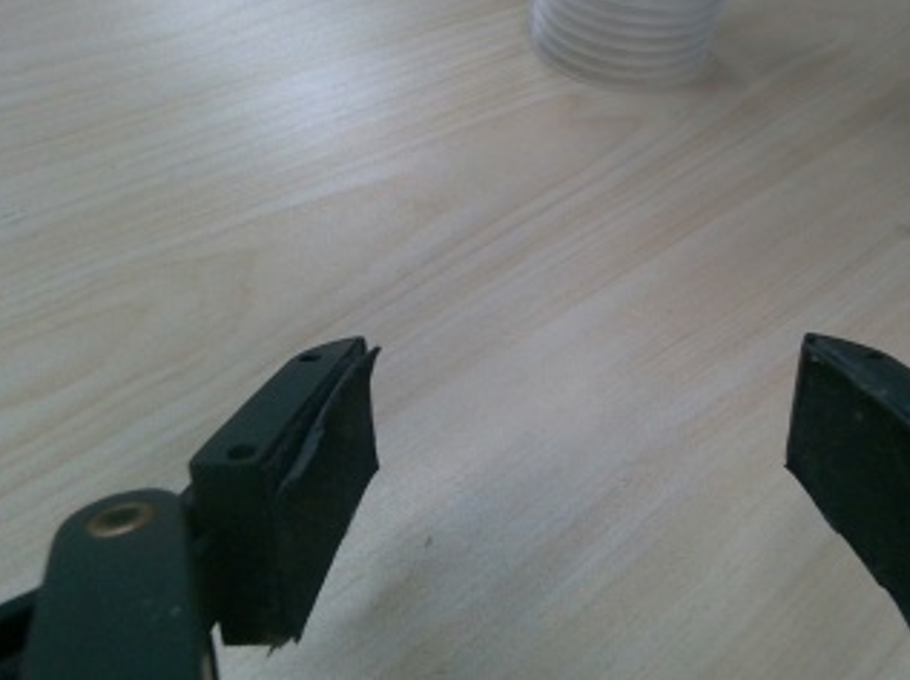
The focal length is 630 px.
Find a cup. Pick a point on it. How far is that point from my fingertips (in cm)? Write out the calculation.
Where the fingertips would meet: at (575, 377), depth ≈ 11.4 cm
Cup: at (621, 38), depth ≈ 21.2 cm
Forward = object depth − fingertip depth = 21.2 − 11.4 = 9.8 cm
Right of the fingertips ≈ 2.4 cm
Down from the fingertips ≈ -10.9 cm
Distance = √(forward² + right² + down²) = √(9.8² + 2.4² + (-10.9)²) = 14.9 cm
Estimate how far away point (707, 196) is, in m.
0.199
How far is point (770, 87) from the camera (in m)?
0.236
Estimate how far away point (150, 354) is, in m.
0.150
